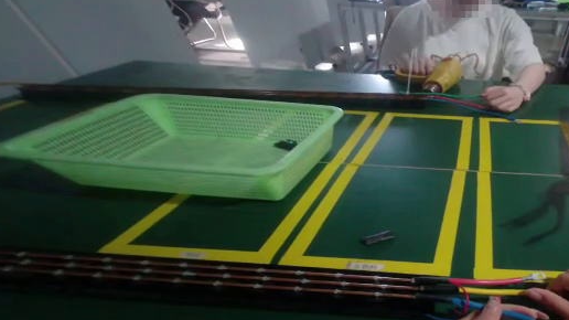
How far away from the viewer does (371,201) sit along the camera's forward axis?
0.492 meters

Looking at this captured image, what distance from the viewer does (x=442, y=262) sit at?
34.9 centimetres

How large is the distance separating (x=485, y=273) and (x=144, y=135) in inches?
25.24

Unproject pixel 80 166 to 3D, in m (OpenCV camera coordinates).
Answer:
(-0.232, 0.021, 0.612)

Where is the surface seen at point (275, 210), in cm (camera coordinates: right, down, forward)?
(-1.3, 9.0, 52.3)

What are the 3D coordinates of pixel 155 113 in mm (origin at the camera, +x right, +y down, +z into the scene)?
(-191, -96, 781)

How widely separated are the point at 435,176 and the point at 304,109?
0.277 m

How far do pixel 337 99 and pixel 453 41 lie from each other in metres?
0.500

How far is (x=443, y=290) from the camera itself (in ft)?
0.897

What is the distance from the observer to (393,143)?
65.3cm

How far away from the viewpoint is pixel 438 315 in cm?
27.4

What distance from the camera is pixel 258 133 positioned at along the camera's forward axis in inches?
29.42

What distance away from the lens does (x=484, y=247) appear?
35.1 cm

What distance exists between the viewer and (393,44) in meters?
1.100

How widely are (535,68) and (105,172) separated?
3.101ft

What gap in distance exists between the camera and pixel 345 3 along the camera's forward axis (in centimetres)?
274.7
